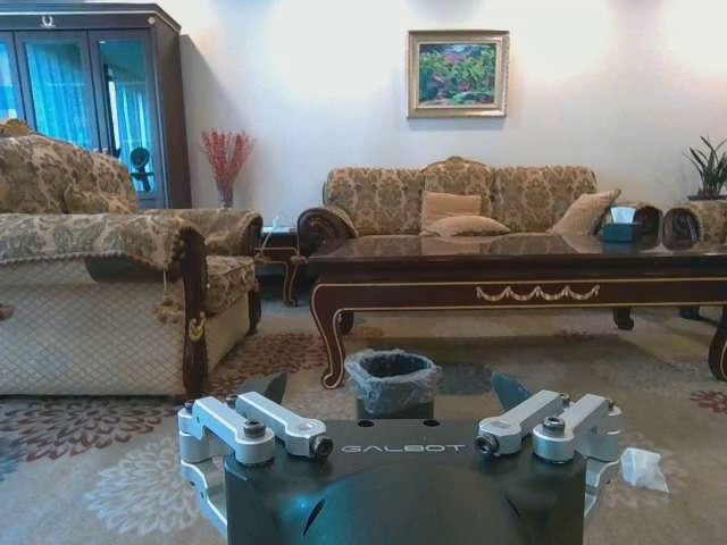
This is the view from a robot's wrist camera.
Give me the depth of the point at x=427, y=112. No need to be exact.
361 centimeters.
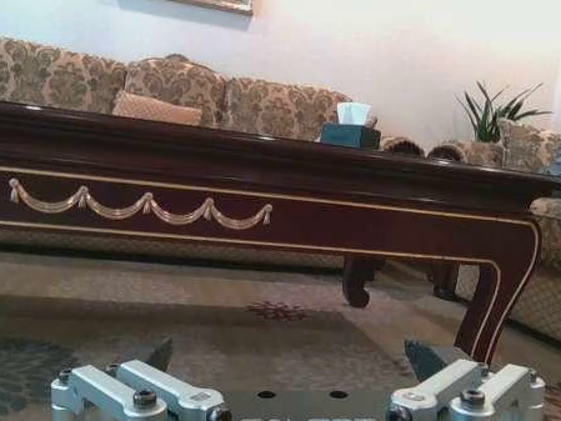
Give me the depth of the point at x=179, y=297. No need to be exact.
161 centimeters.
